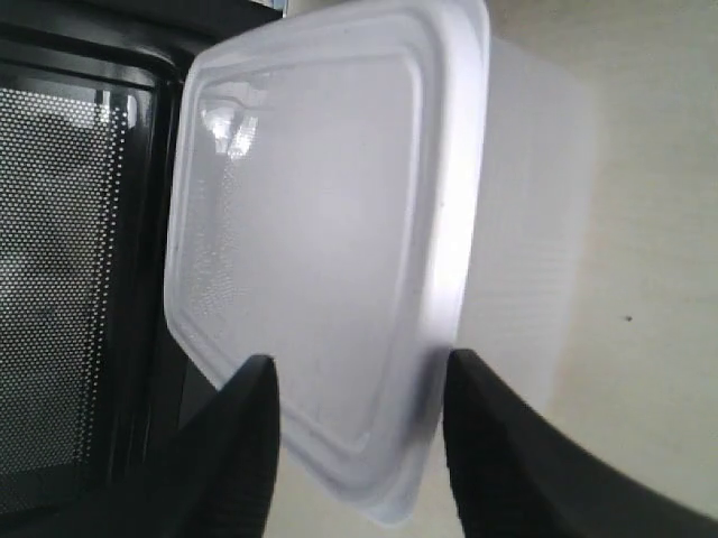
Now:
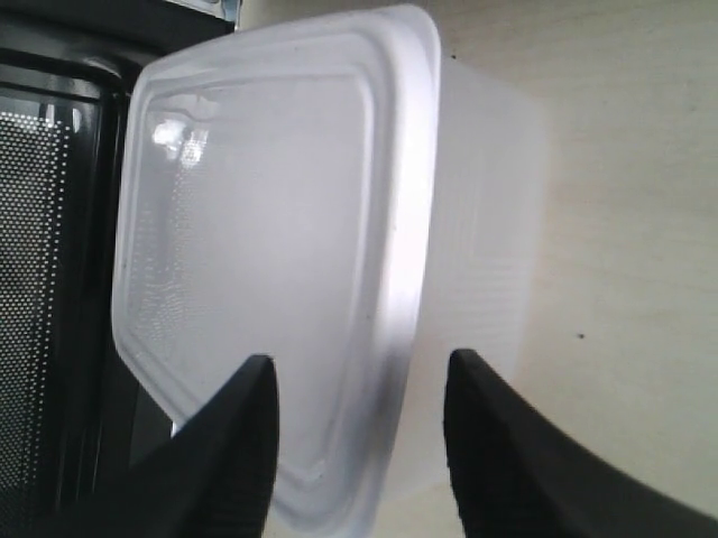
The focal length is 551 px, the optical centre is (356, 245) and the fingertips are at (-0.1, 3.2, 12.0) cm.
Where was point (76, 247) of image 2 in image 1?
[130, 236]
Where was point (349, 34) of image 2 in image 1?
[399, 15]
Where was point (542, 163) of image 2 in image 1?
[589, 145]
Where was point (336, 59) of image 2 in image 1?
[385, 40]
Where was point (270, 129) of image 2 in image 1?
[319, 111]
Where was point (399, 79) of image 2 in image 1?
[449, 57]
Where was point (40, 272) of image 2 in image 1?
[97, 261]
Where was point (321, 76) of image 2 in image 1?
[370, 57]
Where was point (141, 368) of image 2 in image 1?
[191, 344]
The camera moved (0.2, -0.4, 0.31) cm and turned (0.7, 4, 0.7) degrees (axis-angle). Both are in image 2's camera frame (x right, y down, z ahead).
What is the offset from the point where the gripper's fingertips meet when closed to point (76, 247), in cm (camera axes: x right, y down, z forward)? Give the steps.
Match in image 1: (130, 236)
Lens distortion: small
With the camera's turn undone = (130, 236) rotated by (-0.7, -4, -0.7) degrees = (84, 246)
Disparity in x = 84 − 76 = 8 px, too small to triangulate
Depth by eye ≈ 27.7 cm
Right of the camera ≈ -13.9 cm
Down from the camera ≈ 0.1 cm
From the fingertips = (right, down, depth) − fingertips = (-13.9, 0.1, 27.7) − (-0.1, 3.2, 12.0) = (-13.8, -3.1, 15.7) cm
Is that point where the fingertips would close? no
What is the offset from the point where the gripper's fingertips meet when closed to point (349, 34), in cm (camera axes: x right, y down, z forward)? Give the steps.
Match in image 1: (399, 15)
Lens distortion: small
With the camera's turn undone = (399, 15) rotated by (-0.7, -4, -0.7) degrees = (358, 23)
Disparity in y = 23 − 34 = -11 px
Pixels from centre = 23 − 245 = -222 px
Depth = (focal length × move down − pixels from centre × move ahead) / disparity = (551 × (-0.4) − (-222) × 0.31) / (-11) = (-220.4 − (-68.82)) / (-11) = -151.58 / (-11) = 13.8 cm
Right of the camera = (x − centre x) × depth / focal length = (349 − 356) × 13.8 / 551 = -0.2 cm
Down from the camera = (y − centre y) × depth / focal length = (34 − 245) × 13.8 / 551 = -5.3 cm
From the fingertips = (right, down, depth) − fingertips = (-0.2, -5.3, 13.8) − (-0.1, 3.2, 12.0) = (-0.1, -8.5, 1.8) cm
Is that point where the fingertips would close? no
